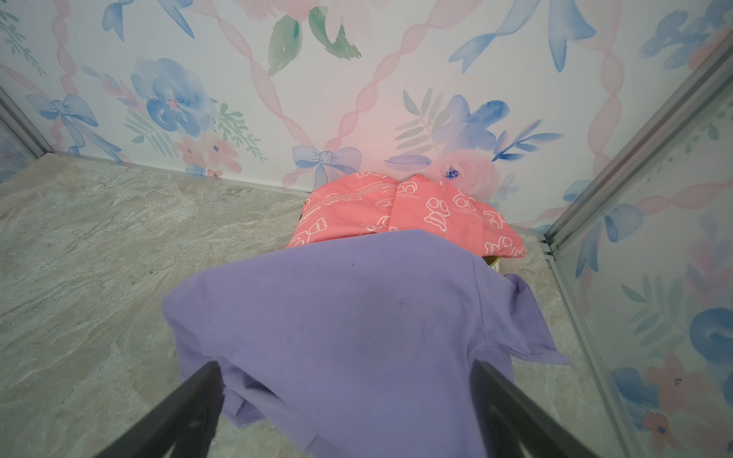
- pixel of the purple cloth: (x=357, y=317)
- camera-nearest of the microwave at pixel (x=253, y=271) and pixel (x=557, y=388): no microwave in view
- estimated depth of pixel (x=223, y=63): 431 millimeters
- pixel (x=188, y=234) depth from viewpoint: 475 millimeters
